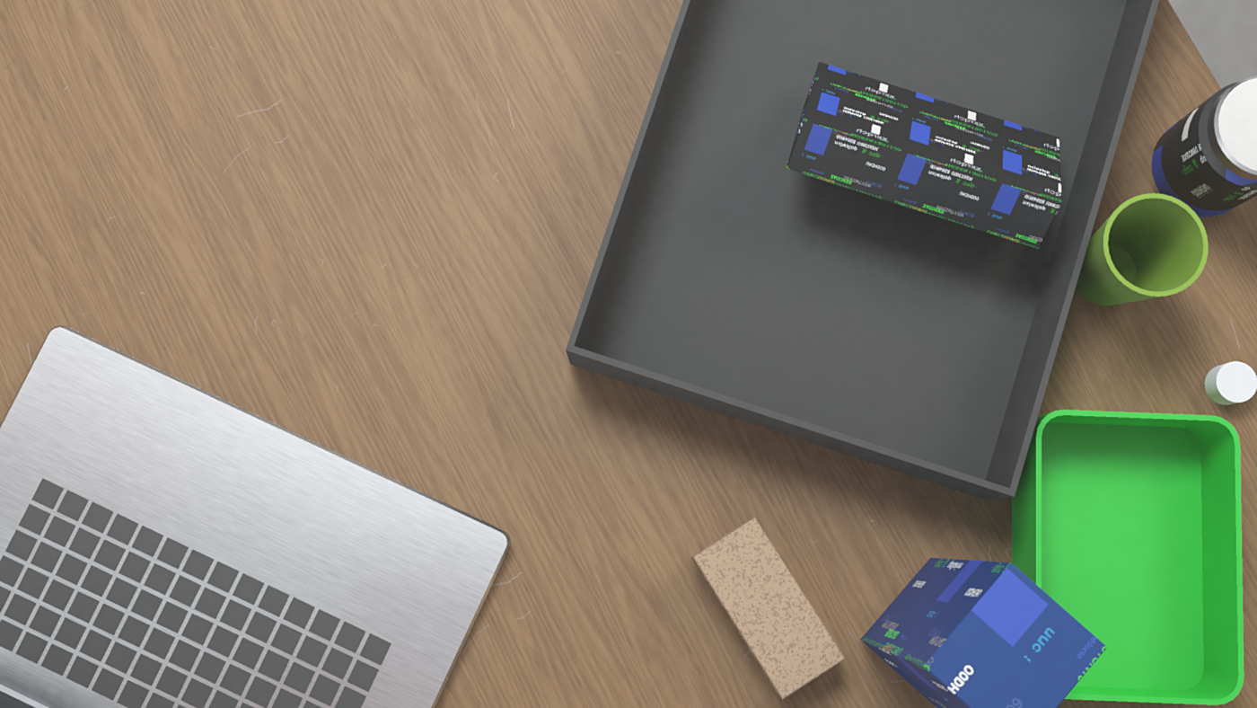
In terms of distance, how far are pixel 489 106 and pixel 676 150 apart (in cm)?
13.7

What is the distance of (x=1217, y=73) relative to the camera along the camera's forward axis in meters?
1.561

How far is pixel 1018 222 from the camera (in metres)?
0.925

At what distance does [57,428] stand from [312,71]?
0.304 meters

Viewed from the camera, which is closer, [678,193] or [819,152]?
[819,152]

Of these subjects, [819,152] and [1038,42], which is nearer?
[819,152]

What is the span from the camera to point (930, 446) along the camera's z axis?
38.59 inches

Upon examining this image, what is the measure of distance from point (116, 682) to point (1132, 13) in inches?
32.60

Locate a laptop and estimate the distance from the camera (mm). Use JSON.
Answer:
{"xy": [214, 553], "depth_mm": 961}

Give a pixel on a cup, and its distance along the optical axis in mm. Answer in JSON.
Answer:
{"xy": [1144, 252], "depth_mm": 978}

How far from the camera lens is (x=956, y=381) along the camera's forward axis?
98.6 centimetres

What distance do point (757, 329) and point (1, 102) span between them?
56.0cm

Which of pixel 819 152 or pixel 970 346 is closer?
pixel 819 152

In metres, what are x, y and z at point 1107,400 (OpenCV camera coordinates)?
(0.332, 0.032, 0.987)

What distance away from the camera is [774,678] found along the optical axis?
927 millimetres

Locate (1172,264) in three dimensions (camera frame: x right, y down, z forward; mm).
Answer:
(359, -59, 942)

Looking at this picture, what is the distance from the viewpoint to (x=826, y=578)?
3.187 feet

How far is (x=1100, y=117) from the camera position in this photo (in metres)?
0.986

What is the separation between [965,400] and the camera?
0.984 meters
